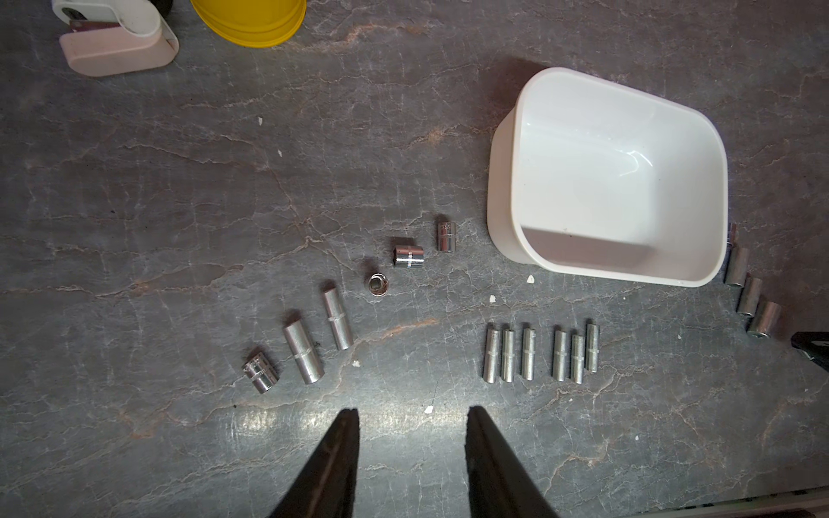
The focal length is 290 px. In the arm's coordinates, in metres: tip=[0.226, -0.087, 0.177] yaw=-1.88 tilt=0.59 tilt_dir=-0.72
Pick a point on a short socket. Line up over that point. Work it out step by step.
Short socket: at (407, 252)
Where the gripper would land: (362, 331)
Offset right in the picture ≈ 0.037 m
Offset up in the picture ≈ 0.065 m
Picture right, in the arm's axes = (cos(yaw), sin(yaw)) = (cos(-1.88), sin(-1.88)) = (-0.304, -0.953)
Picture up, in the arm's axes = (-sin(yaw), cos(yaw)) = (0.953, -0.304)
Move = offset right × picture right + offset up × picture up = 0.037 × (-0.304, -0.953) + 0.065 × (0.953, -0.304) = (0.051, -0.055) m
Goal = tip + move = (0.226, -0.087) + (0.051, -0.055) = (0.277, -0.142) m
Length of the move = √(0.051² + (-0.055)²) = 0.075 m
Already lined up (within 0.02 m)? 0.075 ≥ 0.02, so no
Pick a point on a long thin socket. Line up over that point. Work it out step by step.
Long thin socket: at (300, 344)
Where the gripper would land: (362, 331)
Offset right in the picture ≈ -0.050 m
Offset up in the picture ≈ -0.005 m
Picture right, in the arm's axes = (cos(yaw), sin(yaw)) = (cos(-1.88), sin(-1.88)) = (-0.304, -0.953)
Picture up, in the arm's axes = (-sin(yaw), cos(yaw)) = (0.953, -0.304)
Move = offset right × picture right + offset up × picture up = -0.050 × (-0.304, -0.953) + (-0.005) × (0.953, -0.304) = (0.010, 0.049) m
Goal = tip + move = (0.226, -0.087) + (0.010, 0.049) = (0.236, -0.038) m
Length of the move = √(0.010² + 0.049²) = 0.050 m
Already lined up (within 0.02 m)? 0.050 ≥ 0.02, so no
